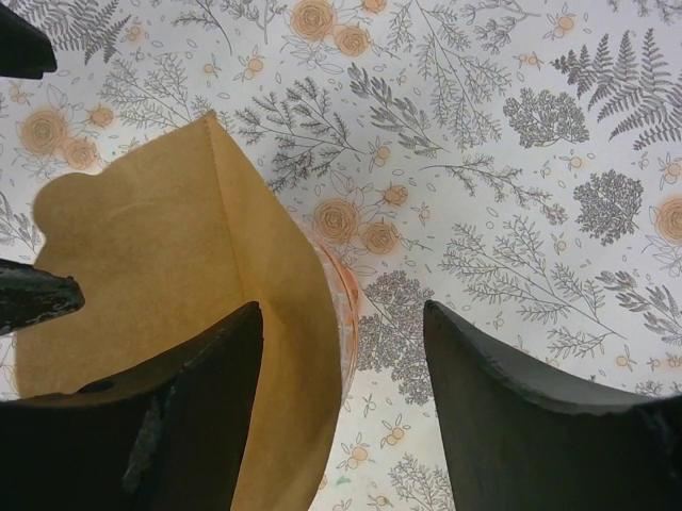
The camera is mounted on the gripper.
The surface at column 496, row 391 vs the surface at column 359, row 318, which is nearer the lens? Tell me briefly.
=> That's the surface at column 496, row 391.
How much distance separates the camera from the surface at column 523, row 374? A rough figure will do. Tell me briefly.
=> It's about 8 cm away.
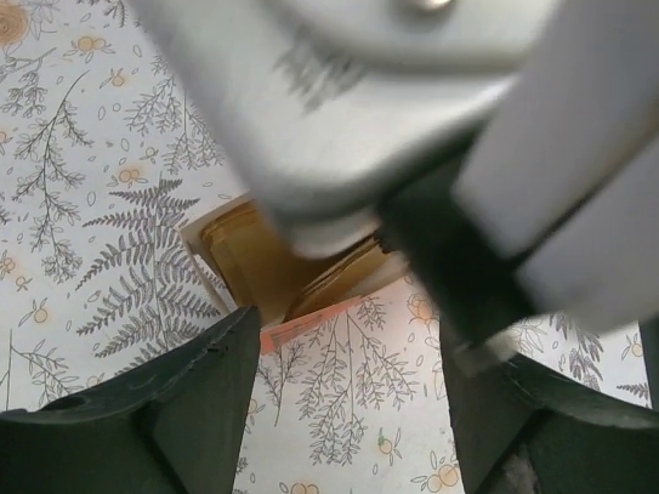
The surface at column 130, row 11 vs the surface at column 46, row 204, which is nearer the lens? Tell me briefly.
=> That's the surface at column 46, row 204.
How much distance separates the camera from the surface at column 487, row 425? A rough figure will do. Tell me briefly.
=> It's about 10 cm away.
